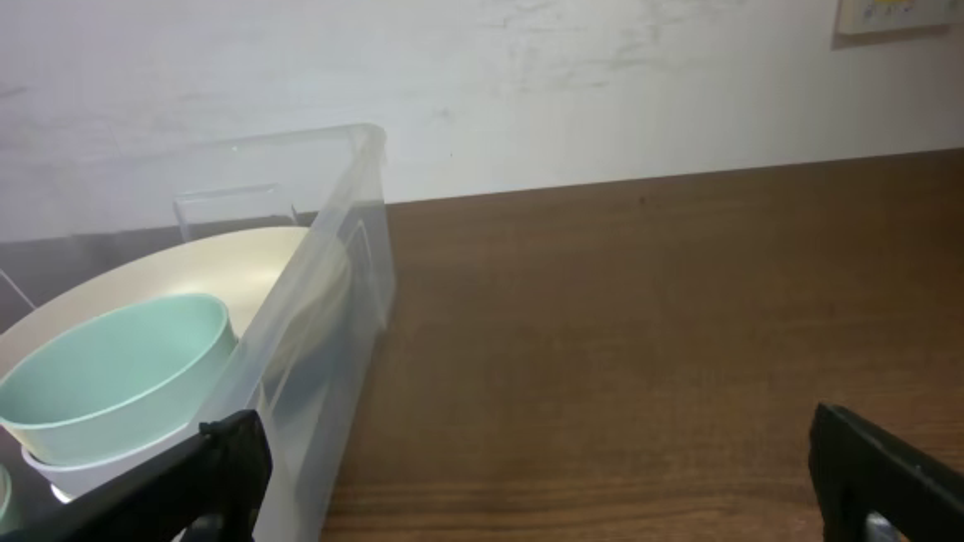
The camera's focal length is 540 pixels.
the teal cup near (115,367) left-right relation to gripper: left
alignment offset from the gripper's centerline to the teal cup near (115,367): 6.9 in to the left / 2.8 in down
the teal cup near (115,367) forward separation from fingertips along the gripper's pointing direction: 4.3 in
